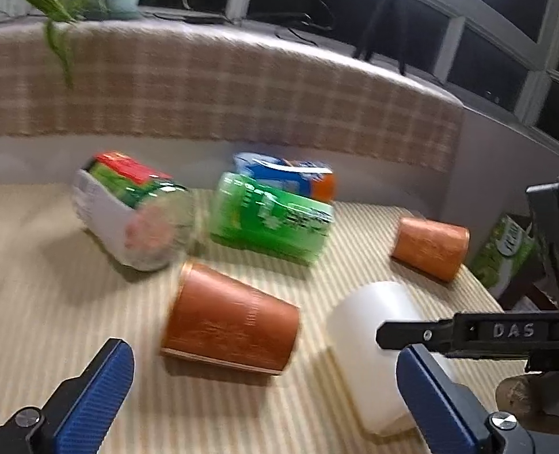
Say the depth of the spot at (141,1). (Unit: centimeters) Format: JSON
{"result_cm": 90.7}

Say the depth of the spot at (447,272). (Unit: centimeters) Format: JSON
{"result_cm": 38.6}

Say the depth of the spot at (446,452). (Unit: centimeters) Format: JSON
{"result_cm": 7.2}

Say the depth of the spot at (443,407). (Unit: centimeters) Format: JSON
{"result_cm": 8.0}

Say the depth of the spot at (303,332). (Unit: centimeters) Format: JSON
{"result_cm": 29.3}

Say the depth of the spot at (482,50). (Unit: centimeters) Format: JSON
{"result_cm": 132.1}

